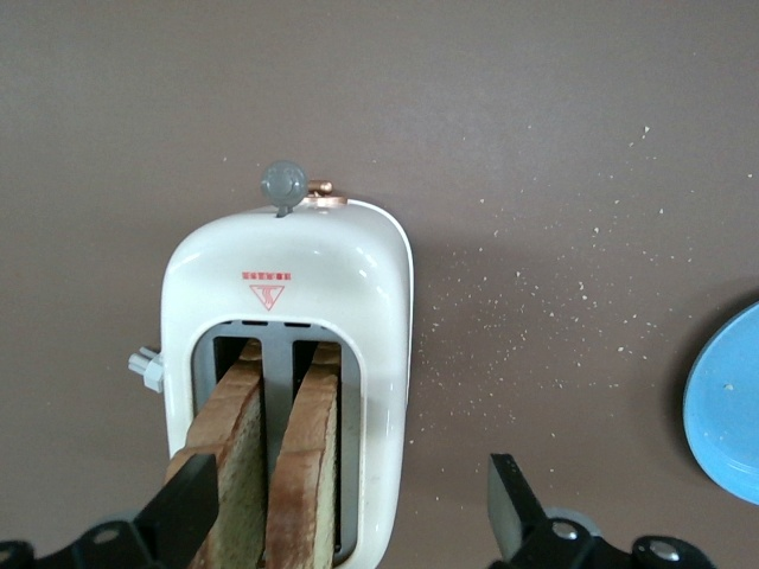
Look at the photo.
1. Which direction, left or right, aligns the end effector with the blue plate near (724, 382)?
right
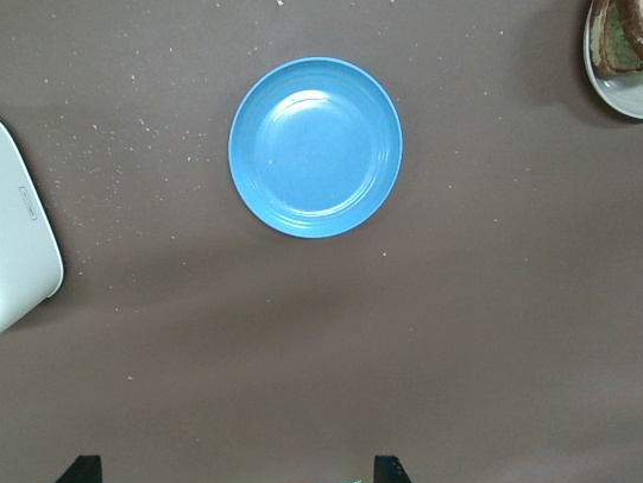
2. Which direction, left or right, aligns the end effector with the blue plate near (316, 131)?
right
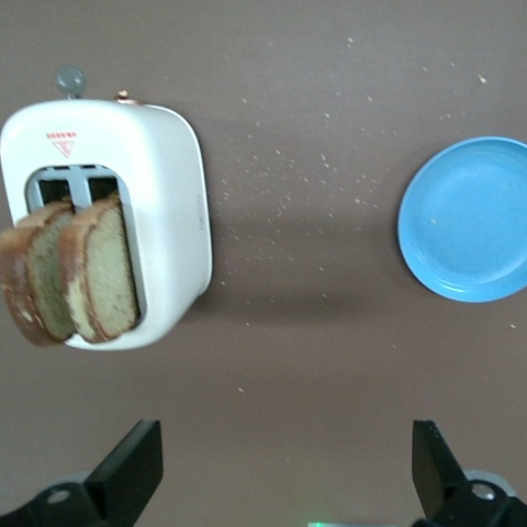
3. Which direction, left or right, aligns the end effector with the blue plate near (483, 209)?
right
